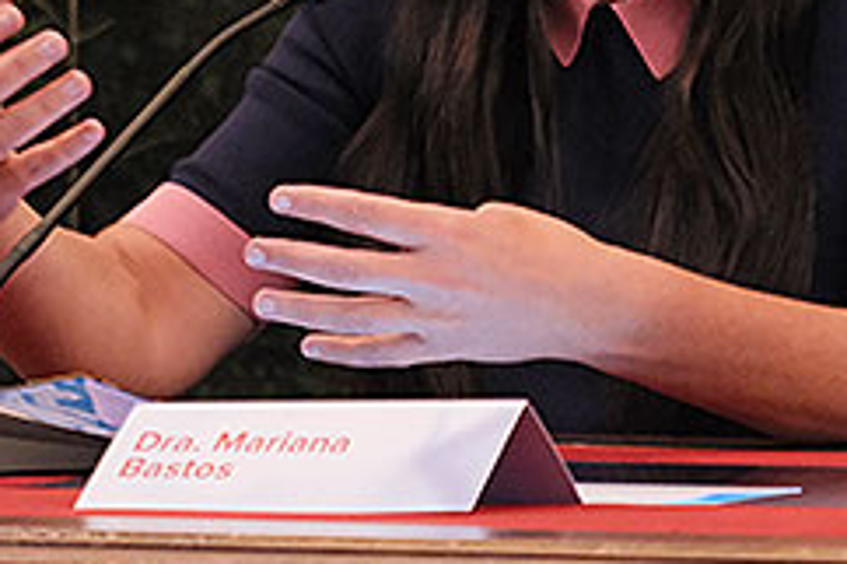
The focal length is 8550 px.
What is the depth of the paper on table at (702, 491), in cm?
418.6
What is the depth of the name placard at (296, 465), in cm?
408.8
